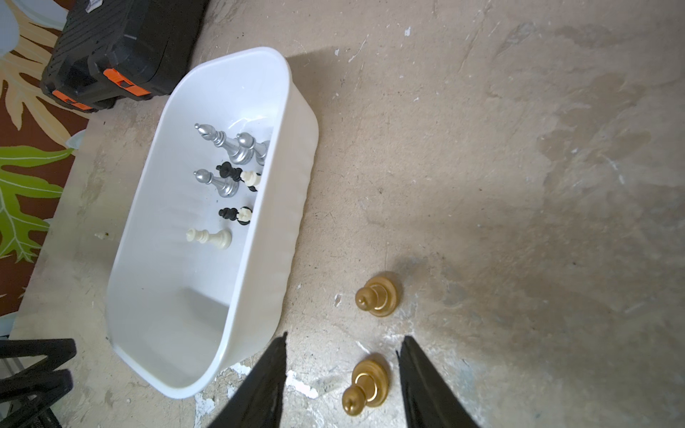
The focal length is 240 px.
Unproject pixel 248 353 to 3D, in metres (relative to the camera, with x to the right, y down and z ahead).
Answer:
(-0.067, 0.095, 0.174)

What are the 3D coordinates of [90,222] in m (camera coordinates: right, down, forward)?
(-0.435, 0.015, 0.416)

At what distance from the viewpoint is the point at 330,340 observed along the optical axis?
0.185m

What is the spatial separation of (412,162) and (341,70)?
0.121 meters

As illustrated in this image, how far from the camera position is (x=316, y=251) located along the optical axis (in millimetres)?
207

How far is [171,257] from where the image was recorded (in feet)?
0.839

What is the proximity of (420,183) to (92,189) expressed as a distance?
1.901ft

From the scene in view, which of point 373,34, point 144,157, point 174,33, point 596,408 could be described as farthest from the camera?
point 144,157

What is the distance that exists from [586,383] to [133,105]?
2.160 ft

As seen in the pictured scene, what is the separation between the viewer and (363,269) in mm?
185

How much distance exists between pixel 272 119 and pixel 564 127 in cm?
24.6

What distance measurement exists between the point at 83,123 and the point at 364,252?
2.479ft

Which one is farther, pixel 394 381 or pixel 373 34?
pixel 373 34

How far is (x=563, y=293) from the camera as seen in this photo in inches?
5.25

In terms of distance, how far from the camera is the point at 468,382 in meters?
0.143

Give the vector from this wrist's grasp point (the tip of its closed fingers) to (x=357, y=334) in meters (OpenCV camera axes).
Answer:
(0.011, 0.033, 0.082)

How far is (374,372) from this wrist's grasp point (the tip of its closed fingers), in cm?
7.9

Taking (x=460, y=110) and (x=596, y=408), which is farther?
(x=460, y=110)

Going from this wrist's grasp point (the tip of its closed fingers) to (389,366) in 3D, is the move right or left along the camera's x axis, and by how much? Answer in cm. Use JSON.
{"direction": "right", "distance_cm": 3.2}

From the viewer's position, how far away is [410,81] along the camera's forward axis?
0.666 ft

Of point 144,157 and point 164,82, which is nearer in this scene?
point 164,82

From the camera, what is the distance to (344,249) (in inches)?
7.71

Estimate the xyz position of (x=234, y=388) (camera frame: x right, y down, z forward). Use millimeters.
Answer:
(-95, 146, 214)

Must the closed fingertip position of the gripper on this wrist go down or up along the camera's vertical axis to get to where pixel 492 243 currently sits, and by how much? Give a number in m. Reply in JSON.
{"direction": "up", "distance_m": 0.033}

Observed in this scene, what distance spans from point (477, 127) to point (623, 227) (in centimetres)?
9.4

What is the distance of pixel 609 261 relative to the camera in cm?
12.8

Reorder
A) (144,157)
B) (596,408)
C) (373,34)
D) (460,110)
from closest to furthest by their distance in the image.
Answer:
1. (596,408)
2. (460,110)
3. (373,34)
4. (144,157)
